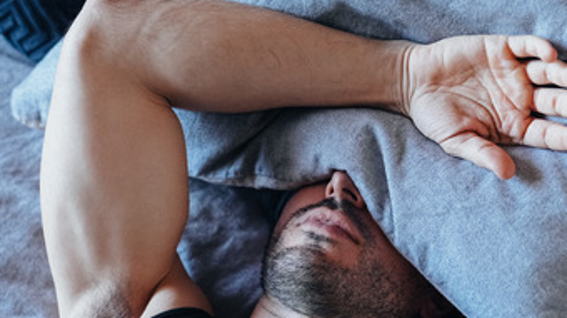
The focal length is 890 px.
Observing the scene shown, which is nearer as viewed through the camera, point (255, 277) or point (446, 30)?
point (446, 30)

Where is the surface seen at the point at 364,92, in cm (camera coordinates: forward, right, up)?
(104, 9, 8)

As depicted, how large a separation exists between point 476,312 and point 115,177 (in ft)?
1.44

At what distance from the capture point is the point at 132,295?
1.05m

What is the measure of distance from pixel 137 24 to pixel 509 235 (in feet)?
1.66

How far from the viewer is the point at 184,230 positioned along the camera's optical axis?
3.93ft

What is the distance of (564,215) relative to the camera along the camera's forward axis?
0.87 m

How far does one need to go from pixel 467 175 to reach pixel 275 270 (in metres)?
0.27

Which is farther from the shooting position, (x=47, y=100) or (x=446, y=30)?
(x=47, y=100)

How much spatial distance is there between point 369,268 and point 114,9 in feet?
1.42

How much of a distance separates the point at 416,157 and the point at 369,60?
130 millimetres

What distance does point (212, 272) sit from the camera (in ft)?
3.95

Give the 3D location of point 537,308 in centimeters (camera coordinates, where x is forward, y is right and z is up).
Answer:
(86, 25, -15)

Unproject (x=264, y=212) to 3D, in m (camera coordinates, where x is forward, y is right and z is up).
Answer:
(1.24, -0.03, -0.07)

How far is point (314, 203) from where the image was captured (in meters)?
1.07

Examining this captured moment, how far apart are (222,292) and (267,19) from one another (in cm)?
38

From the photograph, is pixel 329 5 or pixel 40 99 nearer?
pixel 329 5

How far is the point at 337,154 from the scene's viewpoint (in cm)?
102

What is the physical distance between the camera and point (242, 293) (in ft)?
3.89

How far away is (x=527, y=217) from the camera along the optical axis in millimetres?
885

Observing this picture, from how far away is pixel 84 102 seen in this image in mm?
1068
